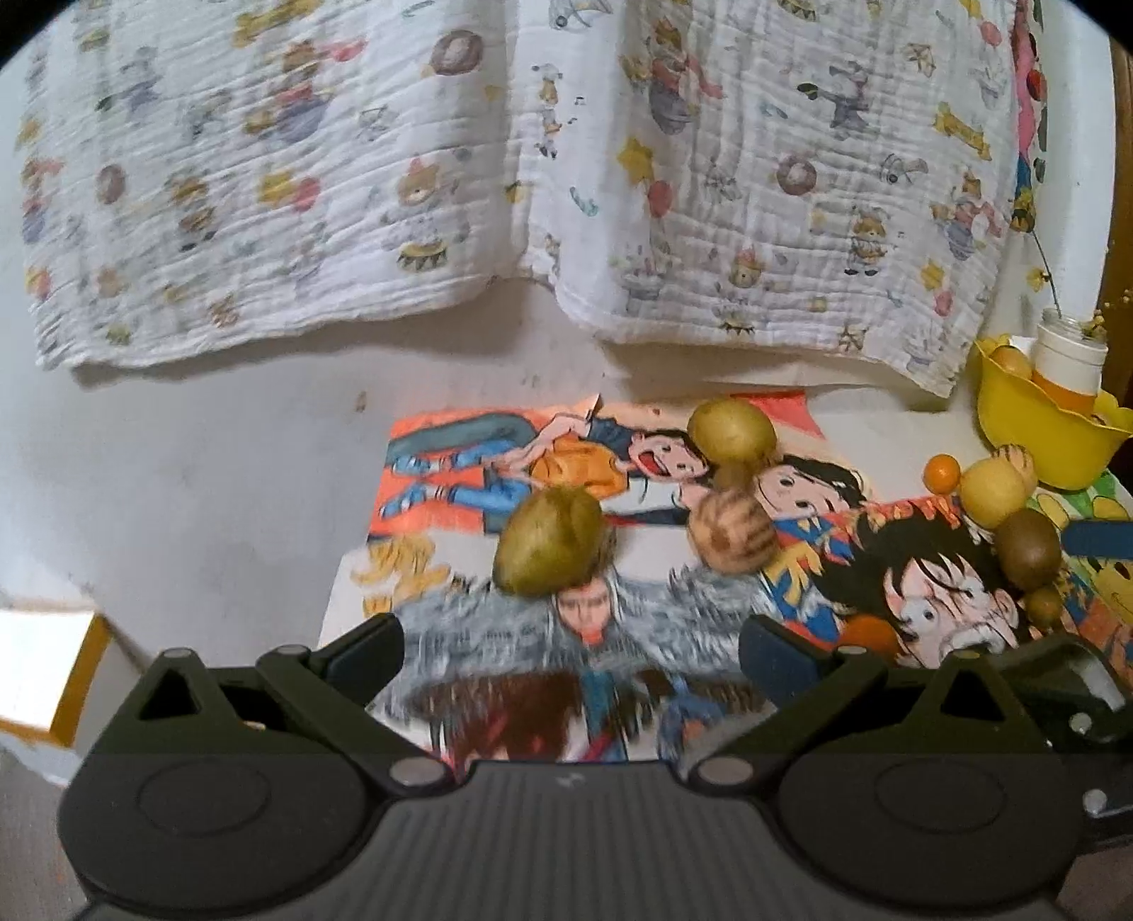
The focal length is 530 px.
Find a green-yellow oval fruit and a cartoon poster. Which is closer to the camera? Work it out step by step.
Green-yellow oval fruit: at (552, 542), depth ~ 27.0 cm
Cartoon poster: at (458, 471), depth ~ 37.7 cm
Compare the depths: 27.0 < 37.7
Closer to the camera: green-yellow oval fruit
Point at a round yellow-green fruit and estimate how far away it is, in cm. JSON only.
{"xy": [993, 490], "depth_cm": 30.6}
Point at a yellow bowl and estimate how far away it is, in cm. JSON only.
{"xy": [1017, 404], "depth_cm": 35.7}
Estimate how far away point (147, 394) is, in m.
0.382
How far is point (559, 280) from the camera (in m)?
0.339
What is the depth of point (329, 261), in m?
0.336
